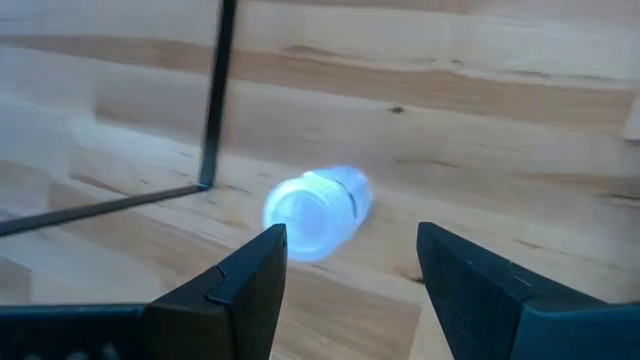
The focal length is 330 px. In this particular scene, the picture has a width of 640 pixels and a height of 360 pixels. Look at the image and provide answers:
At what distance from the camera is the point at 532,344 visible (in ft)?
0.184

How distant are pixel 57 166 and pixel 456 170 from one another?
0.288 metres

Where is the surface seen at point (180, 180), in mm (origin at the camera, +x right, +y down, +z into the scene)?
(-97, 0, 214)

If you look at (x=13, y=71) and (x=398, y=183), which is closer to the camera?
(x=398, y=183)

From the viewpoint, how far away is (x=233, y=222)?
20.5cm

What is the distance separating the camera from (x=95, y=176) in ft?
0.780

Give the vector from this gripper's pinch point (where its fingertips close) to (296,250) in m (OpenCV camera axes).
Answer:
(-0.022, 0.008, 0.012)

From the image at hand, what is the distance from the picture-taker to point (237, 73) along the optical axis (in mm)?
193

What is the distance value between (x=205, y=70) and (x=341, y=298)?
161 millimetres

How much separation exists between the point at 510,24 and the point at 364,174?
9.8 centimetres

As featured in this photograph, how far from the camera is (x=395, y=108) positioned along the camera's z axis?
0.168 m

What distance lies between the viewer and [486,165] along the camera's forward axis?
15.8 cm

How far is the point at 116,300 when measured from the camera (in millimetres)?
245

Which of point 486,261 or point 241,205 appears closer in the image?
point 486,261

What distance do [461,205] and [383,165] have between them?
0.145 ft

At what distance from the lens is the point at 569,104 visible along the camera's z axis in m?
0.143

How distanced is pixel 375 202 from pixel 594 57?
11.6 centimetres

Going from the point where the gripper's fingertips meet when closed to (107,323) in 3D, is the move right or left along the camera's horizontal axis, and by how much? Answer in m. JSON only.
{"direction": "left", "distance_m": 0.034}

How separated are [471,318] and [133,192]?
23.1 centimetres

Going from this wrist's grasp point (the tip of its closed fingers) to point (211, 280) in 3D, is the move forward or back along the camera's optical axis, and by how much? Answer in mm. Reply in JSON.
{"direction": "back", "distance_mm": 43}

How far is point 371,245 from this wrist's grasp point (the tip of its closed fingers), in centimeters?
7.4

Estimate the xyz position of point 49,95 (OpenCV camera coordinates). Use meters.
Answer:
(-0.211, -0.065, 0.243)

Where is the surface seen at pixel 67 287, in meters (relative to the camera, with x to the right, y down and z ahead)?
(-0.211, 0.087, 0.261)

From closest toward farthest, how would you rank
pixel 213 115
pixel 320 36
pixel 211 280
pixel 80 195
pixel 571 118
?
1. pixel 211 280
2. pixel 571 118
3. pixel 320 36
4. pixel 213 115
5. pixel 80 195

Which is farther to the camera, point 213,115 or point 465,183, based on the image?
point 213,115

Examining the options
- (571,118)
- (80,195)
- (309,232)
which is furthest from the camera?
(80,195)

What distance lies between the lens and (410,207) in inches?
6.74
